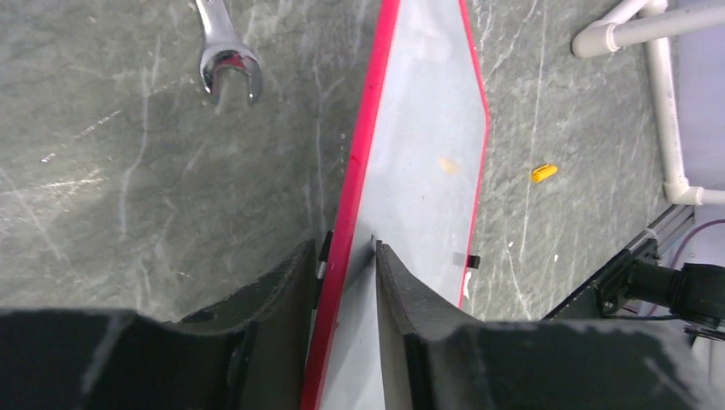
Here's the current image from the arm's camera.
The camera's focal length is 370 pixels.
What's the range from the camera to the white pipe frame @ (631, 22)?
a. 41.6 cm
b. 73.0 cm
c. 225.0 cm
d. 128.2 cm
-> a
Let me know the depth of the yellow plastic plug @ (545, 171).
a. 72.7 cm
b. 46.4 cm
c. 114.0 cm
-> b
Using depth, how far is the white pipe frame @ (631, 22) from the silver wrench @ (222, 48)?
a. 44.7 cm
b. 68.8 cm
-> a
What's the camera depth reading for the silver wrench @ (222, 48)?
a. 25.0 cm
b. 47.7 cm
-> a
